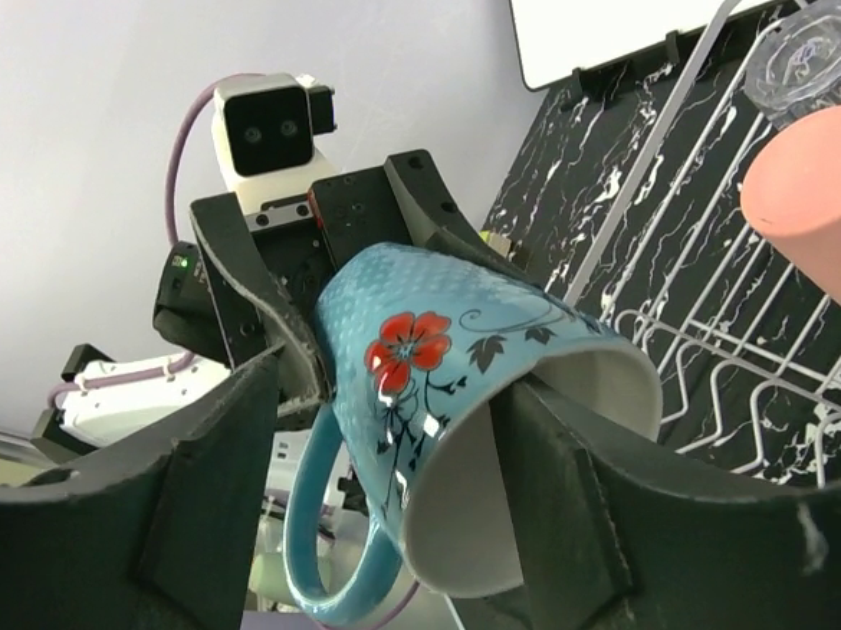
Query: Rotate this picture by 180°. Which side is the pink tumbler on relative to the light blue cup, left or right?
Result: Left
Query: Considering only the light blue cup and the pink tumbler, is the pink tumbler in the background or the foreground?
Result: The background
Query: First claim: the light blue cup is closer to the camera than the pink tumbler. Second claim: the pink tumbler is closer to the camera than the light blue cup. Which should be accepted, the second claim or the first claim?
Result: The first claim
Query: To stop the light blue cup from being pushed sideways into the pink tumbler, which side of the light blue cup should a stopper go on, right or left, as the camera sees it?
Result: Right
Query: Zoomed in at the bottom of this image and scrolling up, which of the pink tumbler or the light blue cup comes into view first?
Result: The light blue cup
